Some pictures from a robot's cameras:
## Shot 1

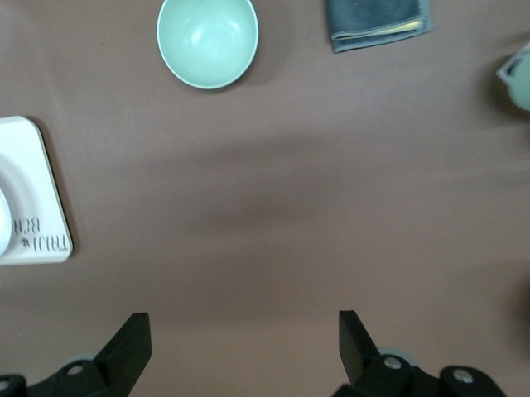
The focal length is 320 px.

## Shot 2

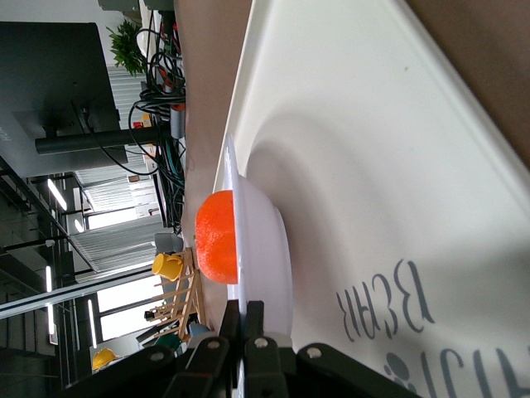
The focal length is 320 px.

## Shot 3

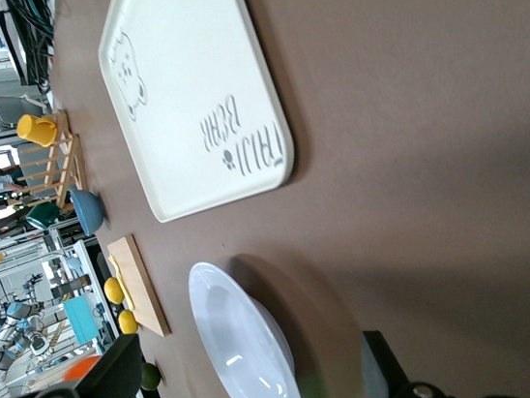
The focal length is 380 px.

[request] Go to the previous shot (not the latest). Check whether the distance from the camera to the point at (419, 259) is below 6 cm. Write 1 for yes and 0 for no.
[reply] 0
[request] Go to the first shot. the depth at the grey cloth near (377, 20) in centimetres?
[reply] 41
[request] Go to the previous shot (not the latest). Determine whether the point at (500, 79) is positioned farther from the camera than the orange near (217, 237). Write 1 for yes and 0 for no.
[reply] 0
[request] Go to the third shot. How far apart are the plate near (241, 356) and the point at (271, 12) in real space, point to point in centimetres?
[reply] 39
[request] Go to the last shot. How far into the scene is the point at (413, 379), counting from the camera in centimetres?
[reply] 25
